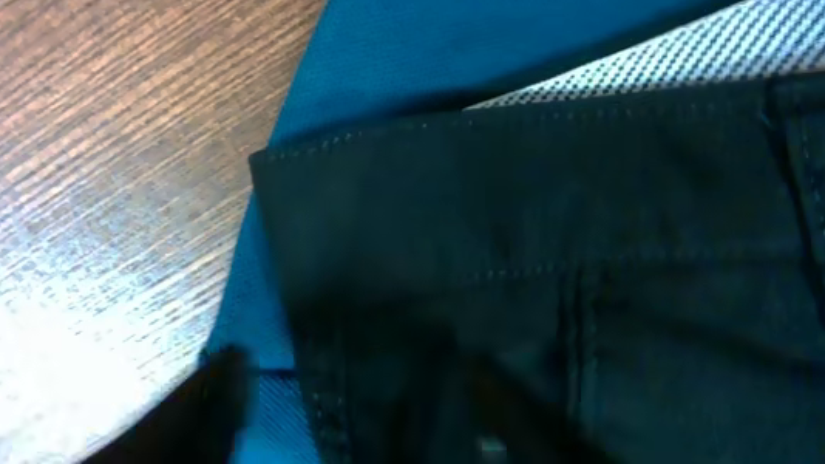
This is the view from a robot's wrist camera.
From the fingertips, the distance to the whitish waistband strip @ x=682, y=54 comes to 8.9 centimetres.
